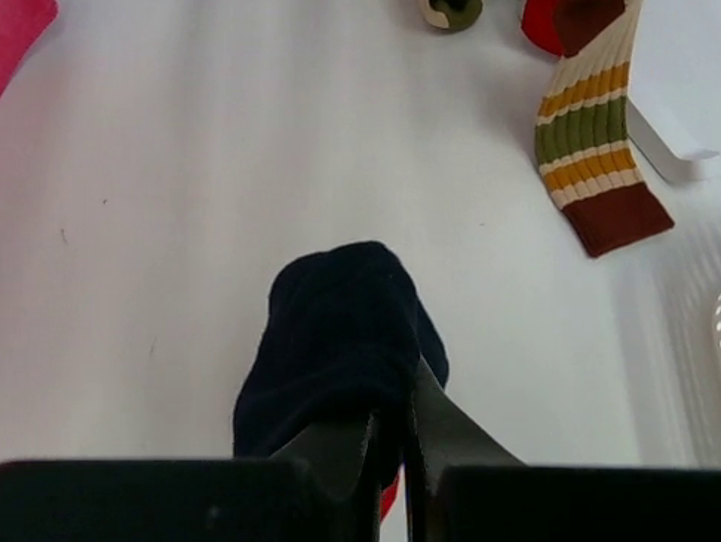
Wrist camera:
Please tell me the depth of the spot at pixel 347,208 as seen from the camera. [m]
~0.352 metres
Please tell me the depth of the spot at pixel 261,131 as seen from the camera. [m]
~0.372 metres
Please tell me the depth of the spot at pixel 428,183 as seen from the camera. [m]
~0.371 metres
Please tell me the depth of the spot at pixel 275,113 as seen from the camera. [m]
~0.380 metres
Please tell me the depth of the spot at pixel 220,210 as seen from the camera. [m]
~0.339 metres
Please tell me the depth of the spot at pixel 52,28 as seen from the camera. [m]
~0.388 metres
